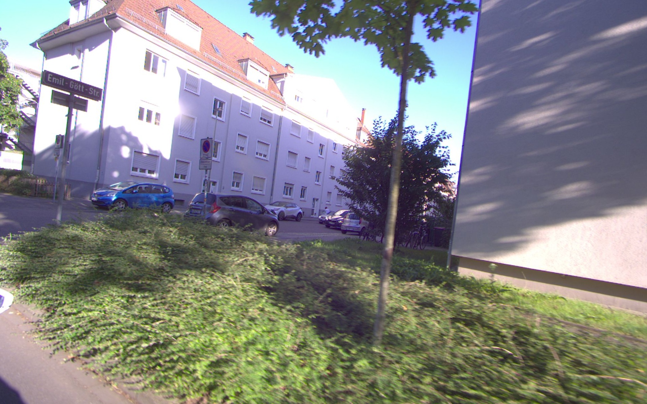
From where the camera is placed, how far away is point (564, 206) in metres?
7.80

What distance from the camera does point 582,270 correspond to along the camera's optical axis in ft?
24.8

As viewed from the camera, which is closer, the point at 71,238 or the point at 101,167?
the point at 71,238

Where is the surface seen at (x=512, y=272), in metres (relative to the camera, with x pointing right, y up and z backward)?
(4.74, -1.50, -8.44)

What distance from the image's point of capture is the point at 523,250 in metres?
8.18

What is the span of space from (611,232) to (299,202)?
2964cm

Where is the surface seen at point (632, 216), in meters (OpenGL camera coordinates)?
(6.64, -0.11, -7.19)

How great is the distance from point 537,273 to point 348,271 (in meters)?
4.72

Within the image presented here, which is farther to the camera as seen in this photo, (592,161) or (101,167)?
(101,167)

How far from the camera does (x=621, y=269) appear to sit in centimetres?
722

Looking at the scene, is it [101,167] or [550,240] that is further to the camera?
[101,167]

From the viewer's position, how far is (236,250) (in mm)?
4420

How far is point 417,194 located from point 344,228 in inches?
470

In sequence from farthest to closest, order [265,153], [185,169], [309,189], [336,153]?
1. [336,153]
2. [309,189]
3. [265,153]
4. [185,169]

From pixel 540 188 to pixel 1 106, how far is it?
3406cm

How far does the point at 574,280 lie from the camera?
7.78m

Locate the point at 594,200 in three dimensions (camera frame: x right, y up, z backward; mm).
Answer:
(6094, 232, -7519)

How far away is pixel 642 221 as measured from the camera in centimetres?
711

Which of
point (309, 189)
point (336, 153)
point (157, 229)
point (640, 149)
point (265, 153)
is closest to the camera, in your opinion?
point (157, 229)

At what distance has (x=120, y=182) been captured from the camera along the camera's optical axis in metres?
19.9

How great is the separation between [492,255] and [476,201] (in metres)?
1.38

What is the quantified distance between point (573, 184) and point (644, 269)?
2166mm

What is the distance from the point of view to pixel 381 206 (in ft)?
36.0
